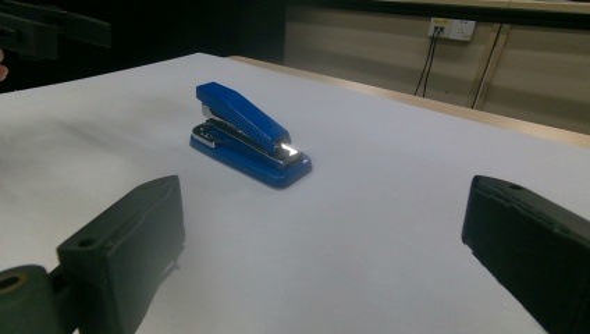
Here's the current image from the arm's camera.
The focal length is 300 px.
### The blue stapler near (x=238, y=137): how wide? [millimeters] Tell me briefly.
The blue stapler near (x=238, y=137) has a width of 57 mm.

